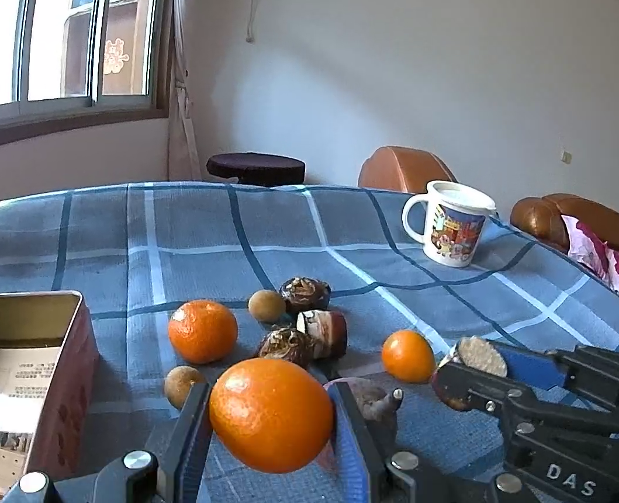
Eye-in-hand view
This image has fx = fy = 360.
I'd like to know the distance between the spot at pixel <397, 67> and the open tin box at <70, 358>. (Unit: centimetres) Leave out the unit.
264.6
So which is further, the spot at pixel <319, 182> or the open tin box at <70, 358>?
spot at pixel <319, 182>
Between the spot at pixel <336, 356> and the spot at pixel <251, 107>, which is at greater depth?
spot at pixel <251, 107>
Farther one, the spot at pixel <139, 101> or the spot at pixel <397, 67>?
spot at pixel <397, 67>
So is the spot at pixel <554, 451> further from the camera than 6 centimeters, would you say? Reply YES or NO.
YES.
